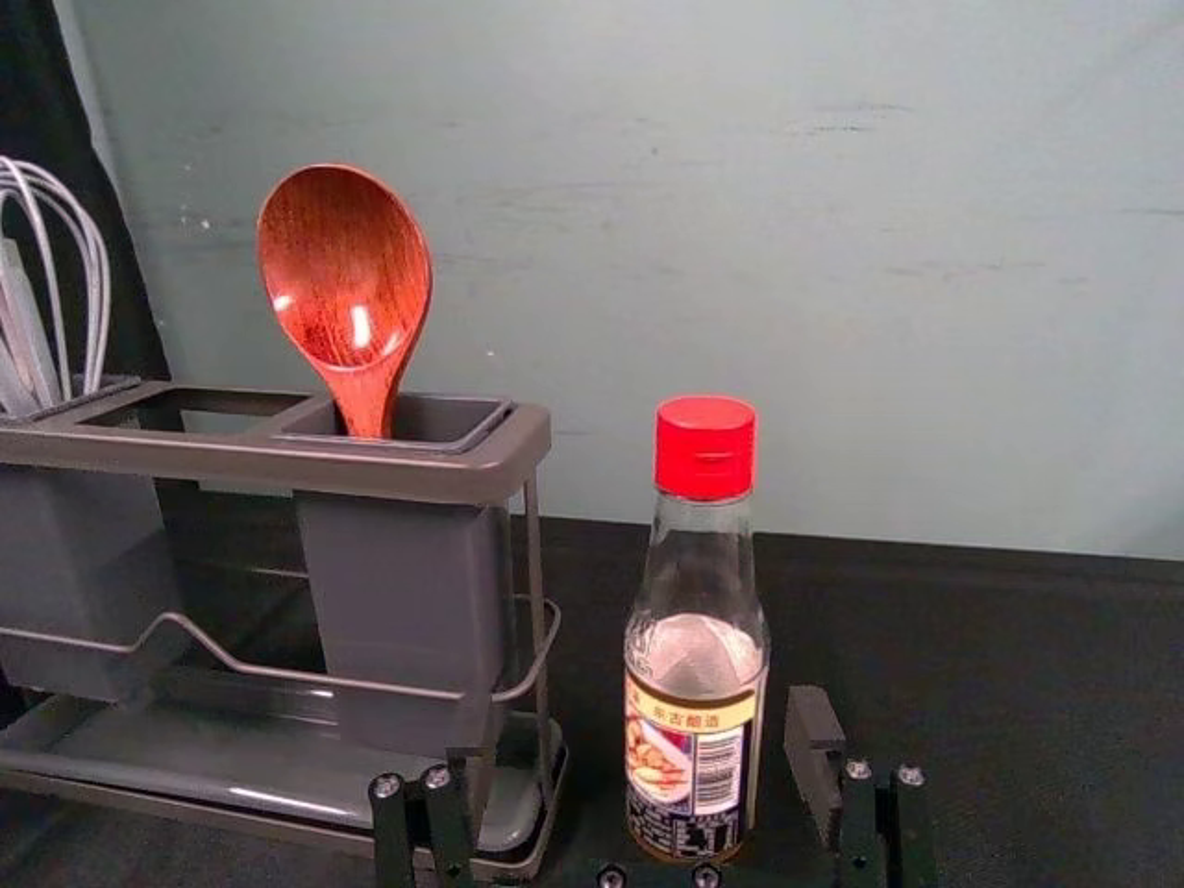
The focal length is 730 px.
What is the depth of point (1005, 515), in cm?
77.9
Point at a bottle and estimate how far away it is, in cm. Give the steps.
Position in the image: (696, 633)
Opposite edges: (628, 628), (766, 628)
Apparent size = 766 - 628 = 138 px
Real size: about 4.3 cm
Depth = focal length * real size / apparent size = 730 * 4.3 / 138 = 22.7 cm
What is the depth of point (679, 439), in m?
0.199
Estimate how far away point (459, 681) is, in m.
0.235
